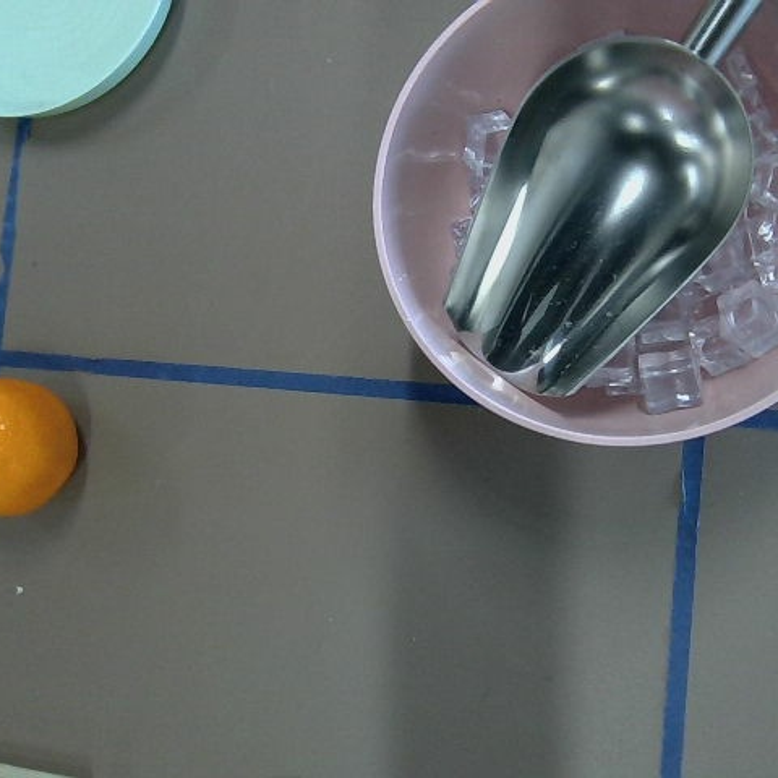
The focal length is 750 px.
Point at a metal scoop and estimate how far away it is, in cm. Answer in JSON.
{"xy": [619, 185], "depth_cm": 30.4}
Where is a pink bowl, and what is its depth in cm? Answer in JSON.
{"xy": [493, 52], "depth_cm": 33.1}
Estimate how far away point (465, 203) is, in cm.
36.6
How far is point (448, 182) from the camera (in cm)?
35.7
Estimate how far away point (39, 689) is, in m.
0.421
